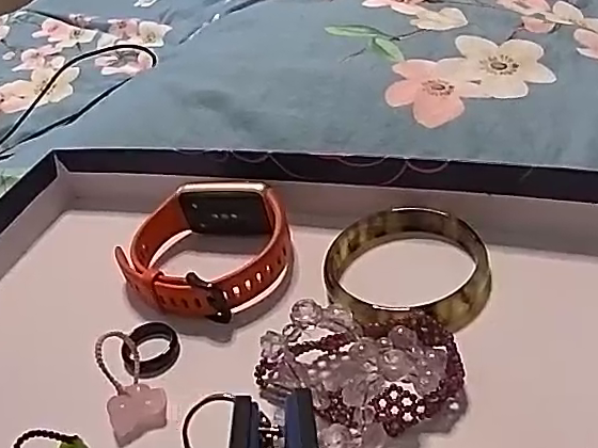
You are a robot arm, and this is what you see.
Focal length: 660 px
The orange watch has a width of 0.068 m.
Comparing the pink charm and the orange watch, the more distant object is the orange watch.
